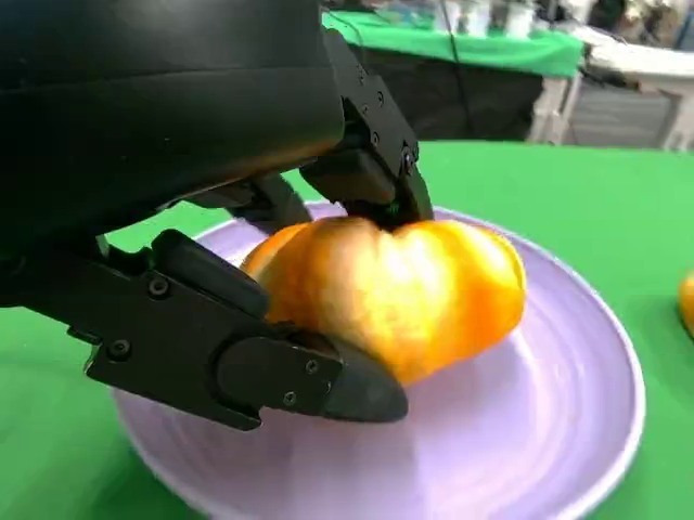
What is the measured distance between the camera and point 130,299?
77mm

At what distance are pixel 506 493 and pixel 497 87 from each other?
857 millimetres

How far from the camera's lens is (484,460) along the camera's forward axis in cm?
14.5

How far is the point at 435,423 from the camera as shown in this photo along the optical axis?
0.159 m

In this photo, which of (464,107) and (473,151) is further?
(464,107)

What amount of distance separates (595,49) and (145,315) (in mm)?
1166

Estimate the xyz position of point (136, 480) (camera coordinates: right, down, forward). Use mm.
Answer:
(-71, 72, 138)

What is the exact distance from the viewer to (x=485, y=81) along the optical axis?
0.835 metres

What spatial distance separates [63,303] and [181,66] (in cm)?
4.5

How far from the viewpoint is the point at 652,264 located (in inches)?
10.68

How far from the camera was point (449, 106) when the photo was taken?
855 millimetres

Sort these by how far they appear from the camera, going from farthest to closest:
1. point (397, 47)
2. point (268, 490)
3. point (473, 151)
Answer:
point (397, 47), point (473, 151), point (268, 490)

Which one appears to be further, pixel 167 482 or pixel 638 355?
pixel 638 355

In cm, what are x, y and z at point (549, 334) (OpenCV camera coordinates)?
(8.9, 3.3, 19.3)

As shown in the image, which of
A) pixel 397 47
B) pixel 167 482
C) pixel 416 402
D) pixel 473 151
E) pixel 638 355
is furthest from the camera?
pixel 397 47

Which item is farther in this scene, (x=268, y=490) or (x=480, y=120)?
(x=480, y=120)

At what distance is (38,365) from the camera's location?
178 mm

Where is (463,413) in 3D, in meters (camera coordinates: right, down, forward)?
(0.042, 0.058, 0.163)

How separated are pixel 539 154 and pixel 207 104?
0.474m

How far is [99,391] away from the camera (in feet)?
0.551

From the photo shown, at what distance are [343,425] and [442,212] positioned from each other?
13.7 centimetres

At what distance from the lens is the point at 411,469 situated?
143 mm

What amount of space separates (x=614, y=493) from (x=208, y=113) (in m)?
0.168
